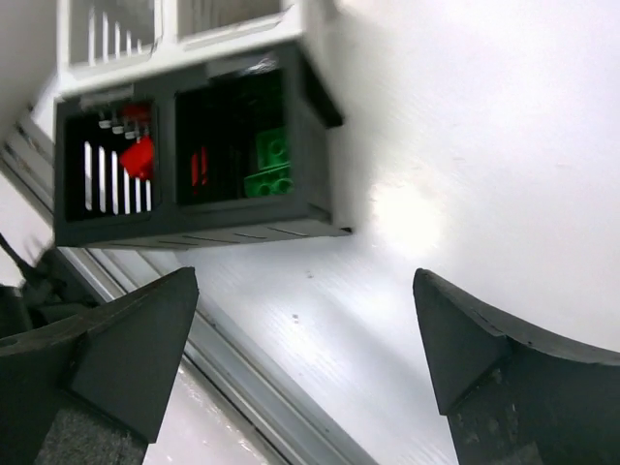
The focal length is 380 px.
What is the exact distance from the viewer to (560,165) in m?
0.294

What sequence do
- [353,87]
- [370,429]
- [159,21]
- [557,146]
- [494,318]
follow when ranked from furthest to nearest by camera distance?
[353,87] > [370,429] > [557,146] > [159,21] > [494,318]

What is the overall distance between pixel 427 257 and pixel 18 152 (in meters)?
0.520

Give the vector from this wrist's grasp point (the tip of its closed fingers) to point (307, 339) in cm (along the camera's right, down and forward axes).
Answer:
(-0.4, 7.9, 19.0)

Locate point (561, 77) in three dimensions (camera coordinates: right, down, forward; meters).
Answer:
(0.193, -0.122, 0.299)

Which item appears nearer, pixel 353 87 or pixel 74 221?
pixel 74 221

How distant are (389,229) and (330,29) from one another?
0.198 metres

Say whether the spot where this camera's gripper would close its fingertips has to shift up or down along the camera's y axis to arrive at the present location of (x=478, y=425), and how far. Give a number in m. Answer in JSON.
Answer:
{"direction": "down", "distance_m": 0.028}

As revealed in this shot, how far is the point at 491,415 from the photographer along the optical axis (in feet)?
0.271

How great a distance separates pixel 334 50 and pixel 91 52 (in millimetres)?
203

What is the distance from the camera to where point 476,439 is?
91mm

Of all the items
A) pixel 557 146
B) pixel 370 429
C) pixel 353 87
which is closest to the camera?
pixel 557 146

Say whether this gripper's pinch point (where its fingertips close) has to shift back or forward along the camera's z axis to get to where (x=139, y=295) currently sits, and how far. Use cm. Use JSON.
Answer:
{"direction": "back", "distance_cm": 3.9}

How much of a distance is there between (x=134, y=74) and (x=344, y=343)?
0.262m

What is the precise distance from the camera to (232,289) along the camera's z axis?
36.4cm

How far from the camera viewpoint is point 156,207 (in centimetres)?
23.9

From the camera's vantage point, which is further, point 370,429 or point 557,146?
point 370,429

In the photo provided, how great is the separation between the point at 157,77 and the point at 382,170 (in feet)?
0.619

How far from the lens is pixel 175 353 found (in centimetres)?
12.9

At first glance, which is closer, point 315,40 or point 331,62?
point 315,40

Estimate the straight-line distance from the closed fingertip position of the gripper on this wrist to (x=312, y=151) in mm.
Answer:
123

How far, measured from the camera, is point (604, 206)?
0.930ft

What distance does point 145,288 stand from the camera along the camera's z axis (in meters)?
0.118

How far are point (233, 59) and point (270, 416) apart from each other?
0.303m

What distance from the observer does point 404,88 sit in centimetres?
33.3

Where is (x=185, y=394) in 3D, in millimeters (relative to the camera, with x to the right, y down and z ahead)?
(-128, 158, 362)

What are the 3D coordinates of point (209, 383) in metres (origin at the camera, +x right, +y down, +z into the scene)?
(-0.107, 0.151, 0.372)
